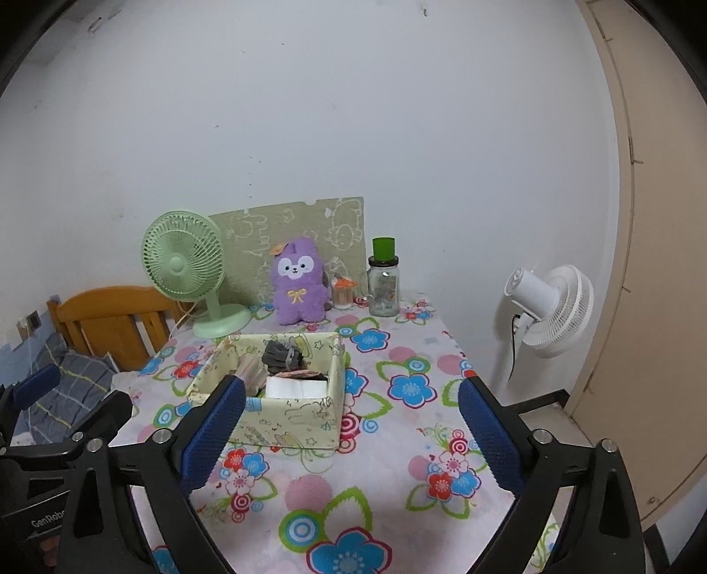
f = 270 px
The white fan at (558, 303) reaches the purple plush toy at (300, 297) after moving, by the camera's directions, 69 cm left, 2 cm up and 4 cm forward.
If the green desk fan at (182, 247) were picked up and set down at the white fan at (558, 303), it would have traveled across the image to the right.
